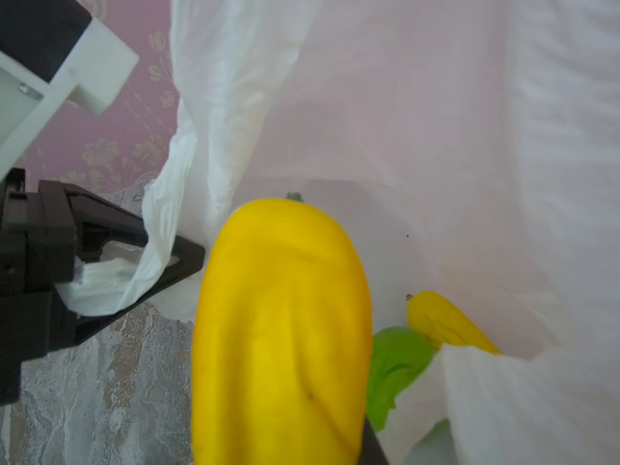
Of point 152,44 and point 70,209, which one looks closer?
point 70,209

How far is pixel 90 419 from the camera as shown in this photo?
0.868 ft

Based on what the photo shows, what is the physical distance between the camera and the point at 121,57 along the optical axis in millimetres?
134

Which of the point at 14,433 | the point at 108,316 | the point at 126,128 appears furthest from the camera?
the point at 126,128

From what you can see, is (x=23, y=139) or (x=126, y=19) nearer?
(x=23, y=139)

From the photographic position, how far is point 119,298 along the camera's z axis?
0.129m

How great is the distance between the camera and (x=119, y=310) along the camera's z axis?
0.133 m

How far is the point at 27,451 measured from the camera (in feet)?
0.822

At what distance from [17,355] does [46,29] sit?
4.61 inches

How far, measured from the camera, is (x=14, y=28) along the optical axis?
11.2 centimetres

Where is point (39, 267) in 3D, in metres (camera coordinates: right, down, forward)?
(-0.098, 0.012, 0.110)

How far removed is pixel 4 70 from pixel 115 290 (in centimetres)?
9.1

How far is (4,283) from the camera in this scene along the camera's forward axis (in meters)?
0.103

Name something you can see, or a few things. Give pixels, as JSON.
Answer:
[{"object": "yellow fruit", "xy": [279, 343]}]

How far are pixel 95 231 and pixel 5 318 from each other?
48mm

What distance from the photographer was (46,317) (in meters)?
0.115

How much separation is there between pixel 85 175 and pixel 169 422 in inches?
15.16

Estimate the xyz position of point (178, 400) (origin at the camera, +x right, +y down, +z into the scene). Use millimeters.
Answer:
(-115, 136, 274)
